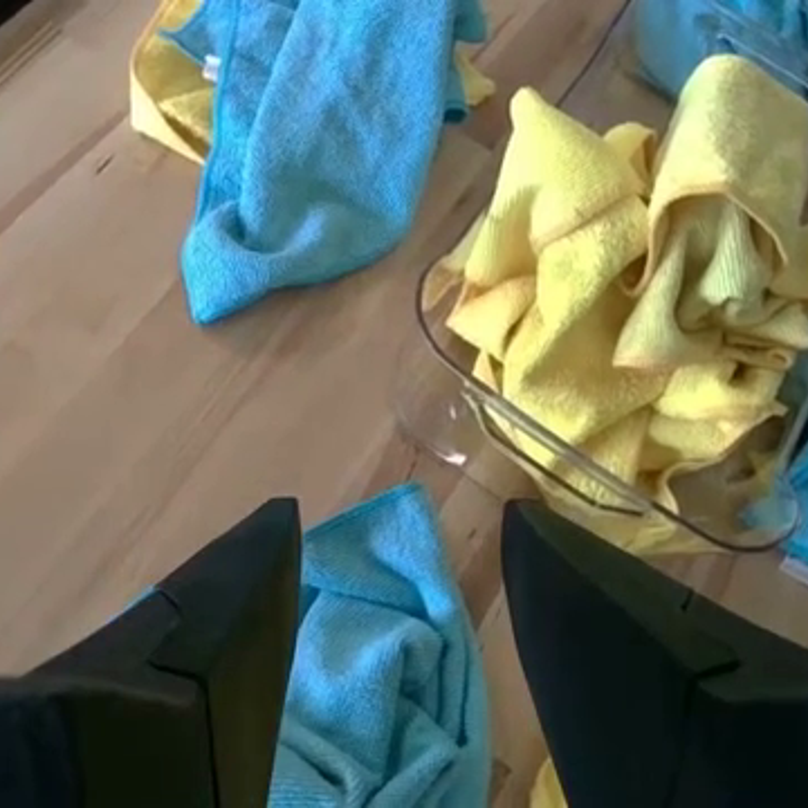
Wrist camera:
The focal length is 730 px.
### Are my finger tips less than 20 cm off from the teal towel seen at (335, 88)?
No

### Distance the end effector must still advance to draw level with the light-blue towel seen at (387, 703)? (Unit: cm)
13.5 cm

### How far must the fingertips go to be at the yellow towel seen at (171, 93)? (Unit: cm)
36.6 cm

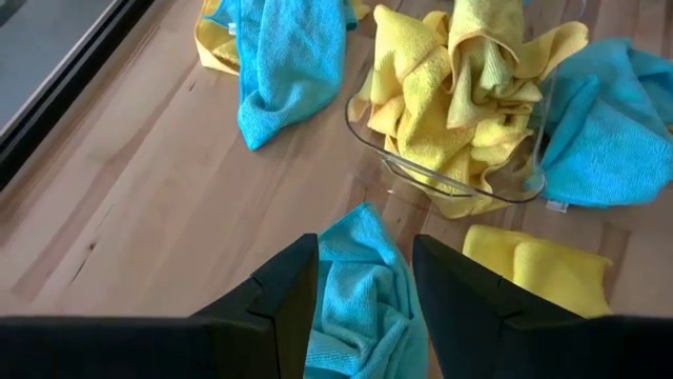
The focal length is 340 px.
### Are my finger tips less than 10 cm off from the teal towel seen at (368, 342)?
No

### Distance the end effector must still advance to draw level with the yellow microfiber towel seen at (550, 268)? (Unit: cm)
18.1 cm

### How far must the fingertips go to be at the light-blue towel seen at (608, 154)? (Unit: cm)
35.7 cm

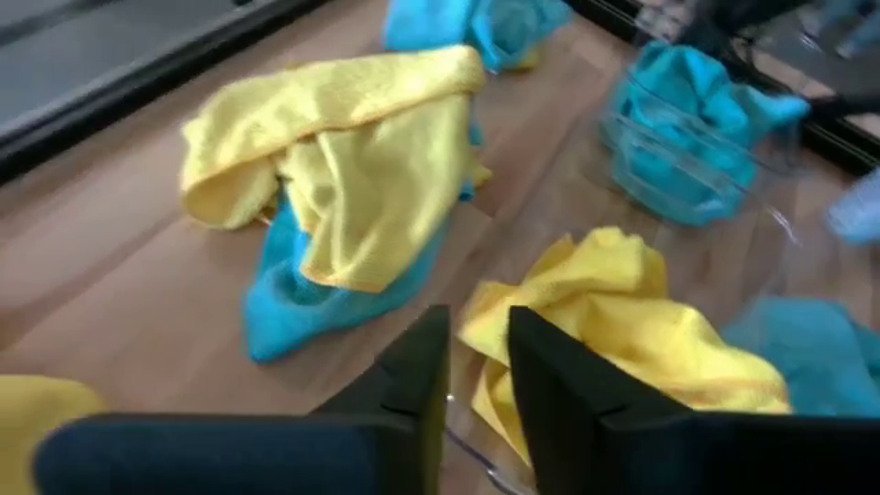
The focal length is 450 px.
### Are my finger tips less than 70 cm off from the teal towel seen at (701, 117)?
Yes

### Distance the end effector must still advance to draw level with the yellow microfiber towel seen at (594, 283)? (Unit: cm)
16.8 cm

